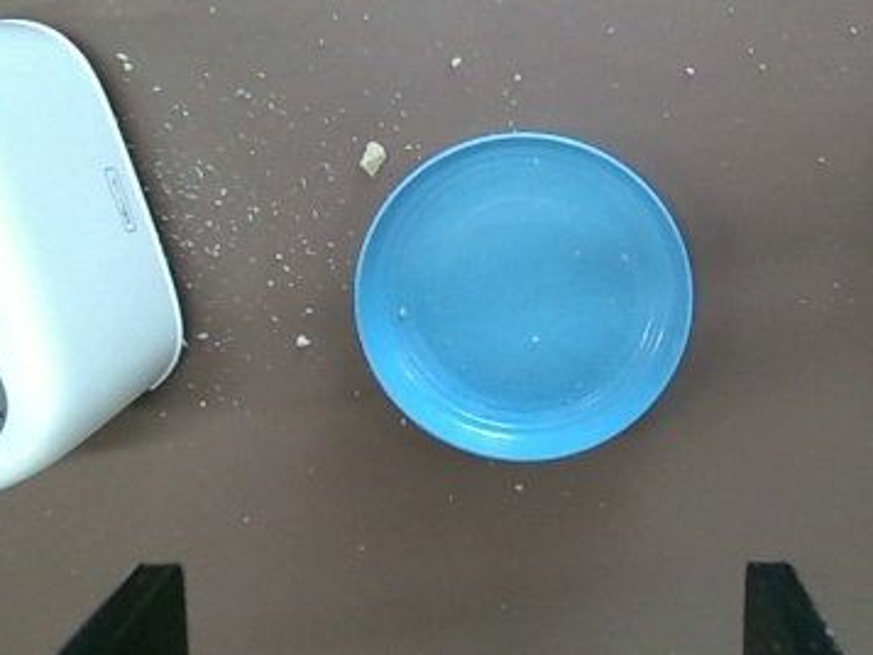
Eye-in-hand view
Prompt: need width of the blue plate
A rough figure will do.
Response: 20 centimeters

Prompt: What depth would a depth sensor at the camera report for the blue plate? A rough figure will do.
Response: 57 centimeters

